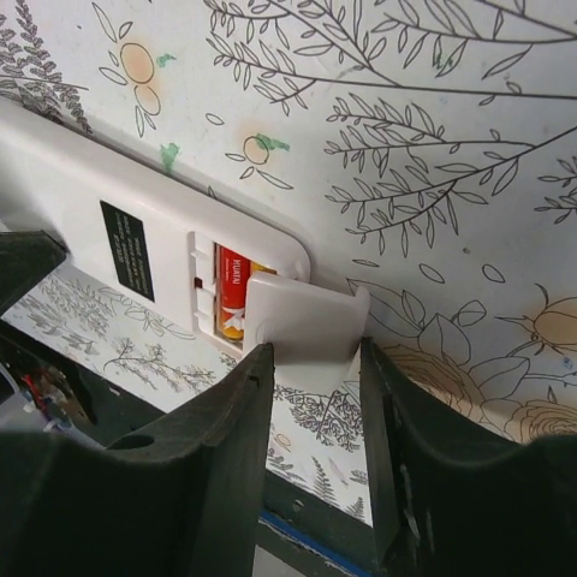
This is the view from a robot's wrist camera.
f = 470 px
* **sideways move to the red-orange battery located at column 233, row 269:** Left: 0.024m
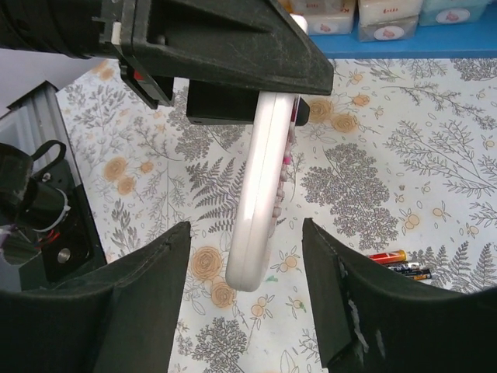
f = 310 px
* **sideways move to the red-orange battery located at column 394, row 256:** Right: 0.140m
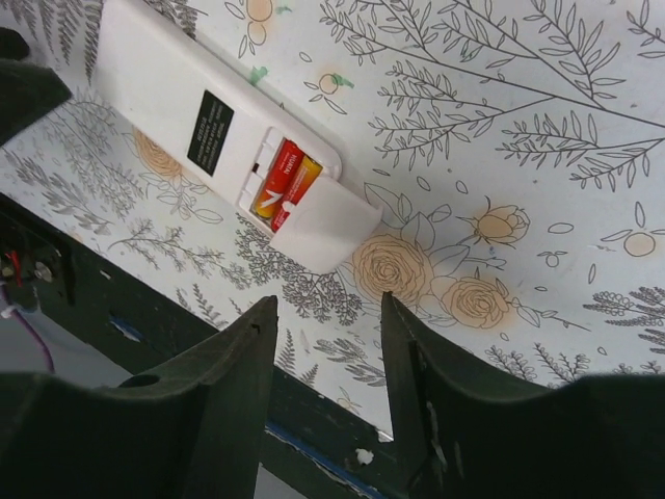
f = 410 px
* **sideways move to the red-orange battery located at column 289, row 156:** Left: 0.018m
